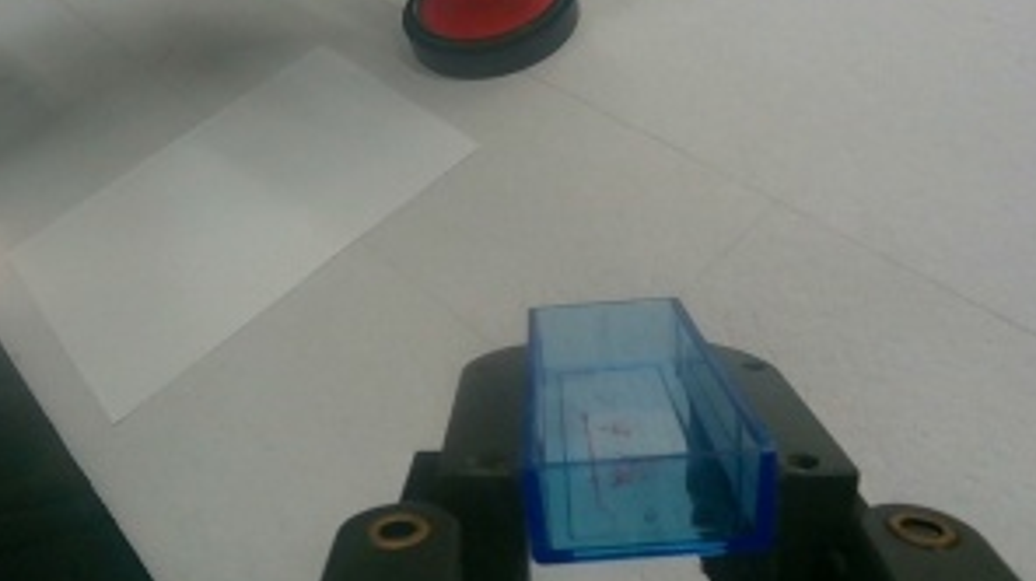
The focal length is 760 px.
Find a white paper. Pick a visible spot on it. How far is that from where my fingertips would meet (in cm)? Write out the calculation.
Where the fingertips would meet: at (604, 410), depth ≈ 11.2 cm
White paper: at (208, 232), depth ≈ 26.6 cm
Forward = object depth - fingertip depth = 26.6 - 11.2 = 15.4 cm
Right of the fingertips ≈ -12.6 cm
Down from the fingertips ≈ -5.3 cm
Straight-line distance = sqrt(forward^2 + right^2 + down^2) = sqrt(15.4^2 + (-12.6)^2 + (-5.3)^2) = 20.6 cm
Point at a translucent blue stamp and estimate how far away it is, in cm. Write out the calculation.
Position in the image: (652, 456)
Edge pixels: (531, 434), (762, 423)
Span in the image = sqrt((762 - 531)^2 + (434 - 423)^2) = 231 px
Physical span ≈ 2.5 cm
Depth = focal length * physical span / span in the image = 760 * 2.5 / 231 = 8.2 cm
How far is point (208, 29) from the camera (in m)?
0.339
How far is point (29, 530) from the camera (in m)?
0.208
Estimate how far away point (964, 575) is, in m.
0.064
